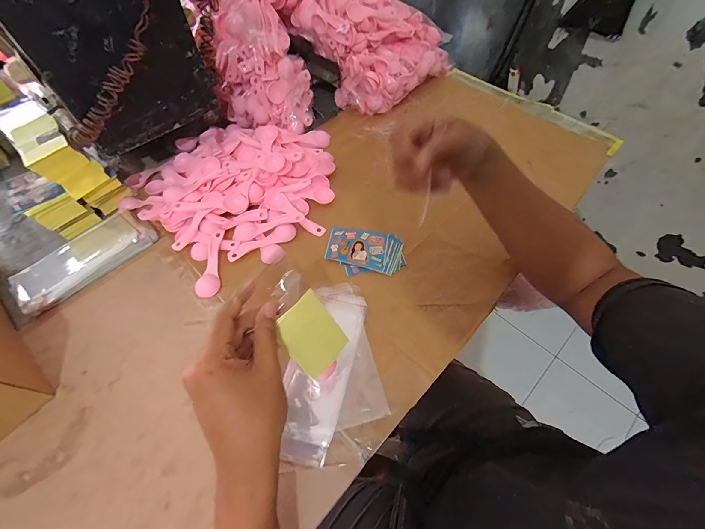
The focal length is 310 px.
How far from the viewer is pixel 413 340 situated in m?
0.41

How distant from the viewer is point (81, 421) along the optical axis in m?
0.38

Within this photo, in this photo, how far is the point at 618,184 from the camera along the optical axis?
1.02 meters

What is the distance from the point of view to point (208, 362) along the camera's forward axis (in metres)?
0.24

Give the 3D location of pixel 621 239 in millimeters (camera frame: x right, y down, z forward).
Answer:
(953, -87, 1116)

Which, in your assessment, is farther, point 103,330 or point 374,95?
point 374,95

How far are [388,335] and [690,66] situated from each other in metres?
1.05

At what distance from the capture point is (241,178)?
20.56 inches

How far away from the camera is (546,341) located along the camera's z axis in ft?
4.26

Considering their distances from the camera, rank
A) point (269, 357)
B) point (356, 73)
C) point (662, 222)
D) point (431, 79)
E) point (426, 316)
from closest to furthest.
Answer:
point (269, 357) → point (426, 316) → point (356, 73) → point (431, 79) → point (662, 222)

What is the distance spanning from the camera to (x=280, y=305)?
31.9 cm

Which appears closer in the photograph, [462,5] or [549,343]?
[462,5]

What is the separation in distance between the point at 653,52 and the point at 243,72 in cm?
102.6

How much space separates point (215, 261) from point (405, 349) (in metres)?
0.31

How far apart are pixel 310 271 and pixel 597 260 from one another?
15.05 inches

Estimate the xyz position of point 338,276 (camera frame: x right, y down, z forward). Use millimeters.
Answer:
(-21, 18, 472)

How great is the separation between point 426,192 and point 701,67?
3.292 ft

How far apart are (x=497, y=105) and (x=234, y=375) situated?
2.435ft

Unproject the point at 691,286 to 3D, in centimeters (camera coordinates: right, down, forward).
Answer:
(112.7, 7.2, 104.6)

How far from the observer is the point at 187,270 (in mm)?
487

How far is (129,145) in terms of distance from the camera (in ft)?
1.63

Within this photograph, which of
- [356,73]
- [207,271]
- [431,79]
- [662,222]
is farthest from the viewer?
[662,222]

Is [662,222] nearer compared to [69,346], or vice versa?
[69,346]
